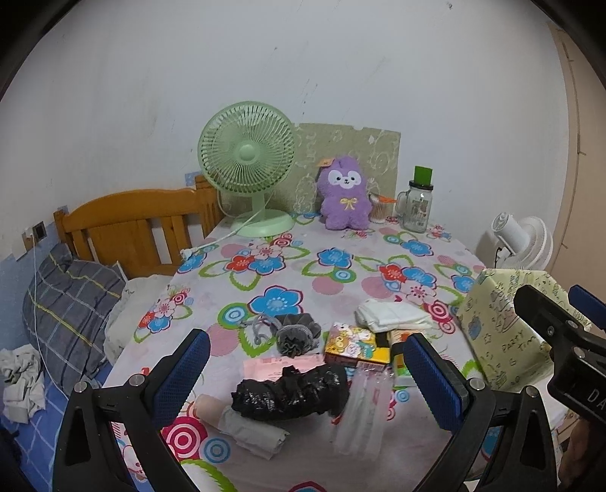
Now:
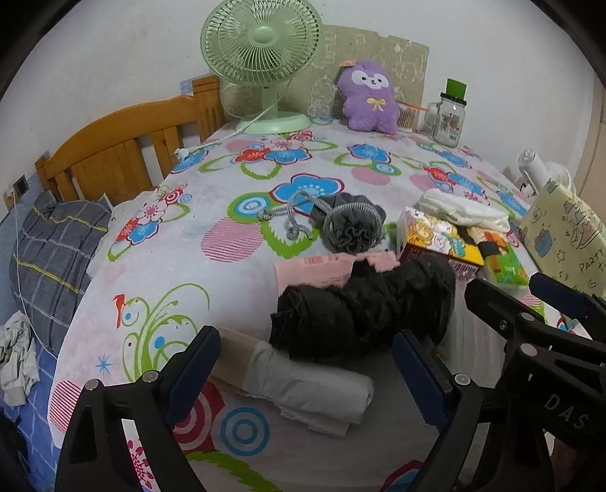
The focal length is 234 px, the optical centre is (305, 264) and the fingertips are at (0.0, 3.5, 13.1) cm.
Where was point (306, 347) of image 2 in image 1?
[247, 411]
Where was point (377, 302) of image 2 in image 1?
[292, 391]
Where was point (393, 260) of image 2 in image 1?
[320, 361]
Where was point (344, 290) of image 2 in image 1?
[274, 383]
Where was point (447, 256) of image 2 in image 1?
[356, 359]
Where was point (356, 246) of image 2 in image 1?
[292, 353]
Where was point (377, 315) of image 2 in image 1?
[289, 399]
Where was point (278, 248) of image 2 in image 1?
[247, 349]
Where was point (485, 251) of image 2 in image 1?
[395, 350]
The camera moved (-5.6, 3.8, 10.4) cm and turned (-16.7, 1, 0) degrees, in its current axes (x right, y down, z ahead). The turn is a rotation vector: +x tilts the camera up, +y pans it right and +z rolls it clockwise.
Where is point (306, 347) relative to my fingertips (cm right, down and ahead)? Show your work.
Match in image 1: (247, 411)
Lens distortion: too large to triangulate
Depth ≈ 10.3 cm
Right of the camera ≈ 0.0 cm
Down from the camera ≈ 3.8 cm
Offset = (right, down, depth) - fingertips = (0.0, 3.8, 10.3) - (0.0, 3.5, 13.1) = (0.0, 0.3, -2.8) cm
Between the fingers? maybe
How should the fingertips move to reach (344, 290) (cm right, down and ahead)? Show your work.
Match in image 1: (274, 383)
Lens distortion: too large to triangulate
Depth ≈ 11.8 cm
Right of the camera = (x - centre x) · depth / focal length = (344 - 305) · 11.8 / 234 = 2.0 cm
Down from the camera = (y - centre y) · depth / focal length = (290 - 264) · 11.8 / 234 = 1.3 cm
Offset = (right, down, depth) - fingertips = (2.0, 1.3, 11.8) - (0.0, 3.5, 13.1) = (2.0, -2.2, -1.3) cm
Between the fingers? no
